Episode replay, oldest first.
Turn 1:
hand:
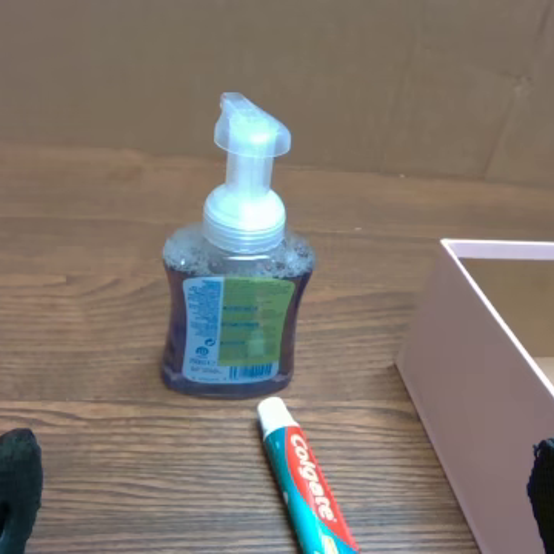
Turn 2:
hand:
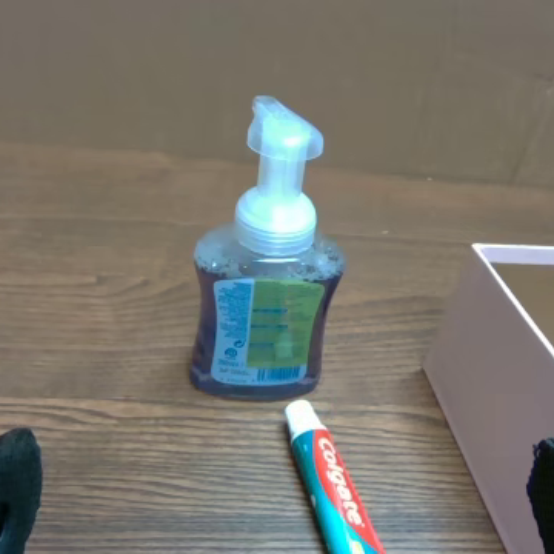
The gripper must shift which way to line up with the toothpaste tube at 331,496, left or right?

Right

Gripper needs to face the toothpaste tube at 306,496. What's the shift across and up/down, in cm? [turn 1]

0.9cm to the right, 13.1cm down

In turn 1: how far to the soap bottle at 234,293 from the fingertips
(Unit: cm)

~16.3cm

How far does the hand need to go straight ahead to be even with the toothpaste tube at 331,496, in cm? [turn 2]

~10.2cm

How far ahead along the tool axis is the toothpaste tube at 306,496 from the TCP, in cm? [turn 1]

~10.1cm

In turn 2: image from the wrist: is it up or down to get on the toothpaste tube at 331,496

Down

